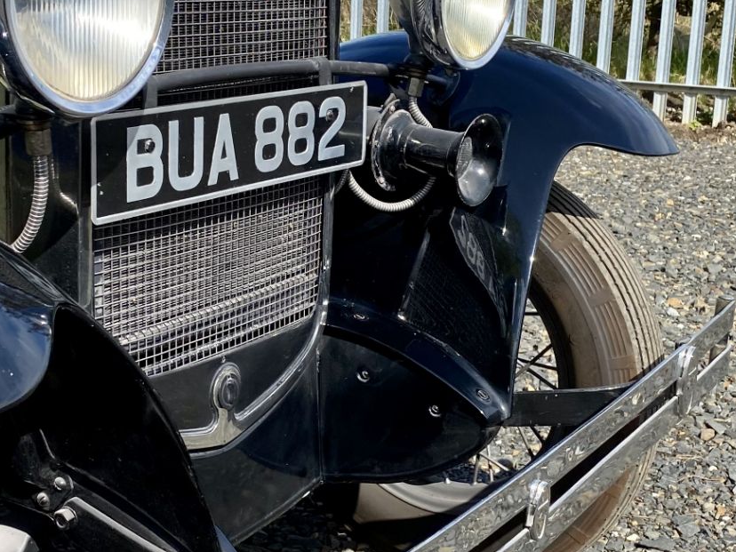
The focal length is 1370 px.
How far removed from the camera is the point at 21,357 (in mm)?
1367

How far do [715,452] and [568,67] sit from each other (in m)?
1.14

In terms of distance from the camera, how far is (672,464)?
3181 millimetres

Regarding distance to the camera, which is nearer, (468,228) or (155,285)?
(155,285)

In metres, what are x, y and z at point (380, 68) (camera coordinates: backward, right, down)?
(-2.40, 0.02, -0.36)

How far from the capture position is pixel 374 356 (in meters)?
2.33

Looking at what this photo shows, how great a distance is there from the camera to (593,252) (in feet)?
8.55

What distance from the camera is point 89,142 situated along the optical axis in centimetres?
171

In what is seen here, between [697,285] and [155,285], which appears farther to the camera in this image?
[697,285]

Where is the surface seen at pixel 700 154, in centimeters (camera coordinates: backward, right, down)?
(-633, 152, -56)

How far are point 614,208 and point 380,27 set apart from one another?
2.34m

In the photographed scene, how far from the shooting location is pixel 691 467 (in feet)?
10.4

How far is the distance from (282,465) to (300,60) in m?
0.64

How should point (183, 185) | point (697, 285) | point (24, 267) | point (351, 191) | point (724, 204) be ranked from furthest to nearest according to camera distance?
point (724, 204), point (697, 285), point (351, 191), point (183, 185), point (24, 267)

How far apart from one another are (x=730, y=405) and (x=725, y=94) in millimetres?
3459

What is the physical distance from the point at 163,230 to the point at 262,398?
1.24 ft

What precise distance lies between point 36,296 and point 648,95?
5875mm

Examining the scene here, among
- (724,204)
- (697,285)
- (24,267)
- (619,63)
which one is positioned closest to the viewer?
(24,267)

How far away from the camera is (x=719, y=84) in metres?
6.66

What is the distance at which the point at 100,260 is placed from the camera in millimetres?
1818

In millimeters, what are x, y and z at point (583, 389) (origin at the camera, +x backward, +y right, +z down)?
(-2368, 370, 195)

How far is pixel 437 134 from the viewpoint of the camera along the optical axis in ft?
7.62

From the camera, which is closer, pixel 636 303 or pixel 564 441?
pixel 564 441
